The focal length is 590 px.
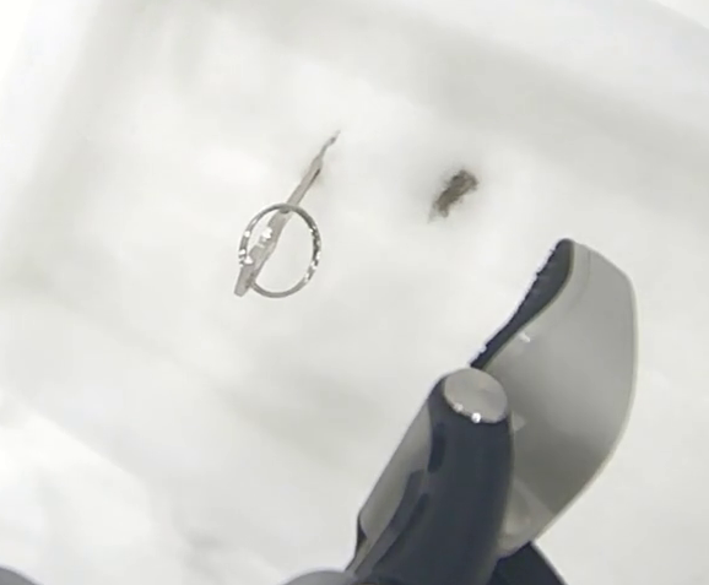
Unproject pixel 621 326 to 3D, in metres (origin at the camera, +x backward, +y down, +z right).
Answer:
(-0.097, 0.005, 0.037)

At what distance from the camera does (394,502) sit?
83mm

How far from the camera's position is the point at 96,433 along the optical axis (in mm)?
168

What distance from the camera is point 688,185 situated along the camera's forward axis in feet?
0.549

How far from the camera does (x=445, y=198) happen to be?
175 millimetres

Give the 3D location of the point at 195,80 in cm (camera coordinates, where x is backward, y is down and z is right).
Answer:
(-16.8, -6.4, -4.7)

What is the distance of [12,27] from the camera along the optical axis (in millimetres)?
174

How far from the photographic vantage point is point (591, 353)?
0.094 meters

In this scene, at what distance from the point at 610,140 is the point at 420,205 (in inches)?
1.92

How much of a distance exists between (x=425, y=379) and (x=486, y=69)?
0.089 m

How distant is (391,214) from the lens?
176 mm

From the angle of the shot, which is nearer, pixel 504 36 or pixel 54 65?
pixel 504 36

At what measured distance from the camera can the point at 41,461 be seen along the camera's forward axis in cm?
22.1

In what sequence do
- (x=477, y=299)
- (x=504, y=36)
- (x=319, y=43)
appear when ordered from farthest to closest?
(x=477, y=299) → (x=319, y=43) → (x=504, y=36)

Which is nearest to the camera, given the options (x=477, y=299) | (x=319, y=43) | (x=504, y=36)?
(x=504, y=36)

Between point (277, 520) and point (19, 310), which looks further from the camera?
point (19, 310)

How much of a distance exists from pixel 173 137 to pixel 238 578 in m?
0.168

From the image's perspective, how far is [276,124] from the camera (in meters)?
0.169

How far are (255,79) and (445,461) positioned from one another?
123mm

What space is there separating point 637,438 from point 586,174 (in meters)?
0.076

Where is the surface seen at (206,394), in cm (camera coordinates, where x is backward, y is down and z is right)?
(-18.3, 3.2, -4.6)

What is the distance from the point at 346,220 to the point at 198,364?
6.5 centimetres

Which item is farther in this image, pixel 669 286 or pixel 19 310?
pixel 19 310
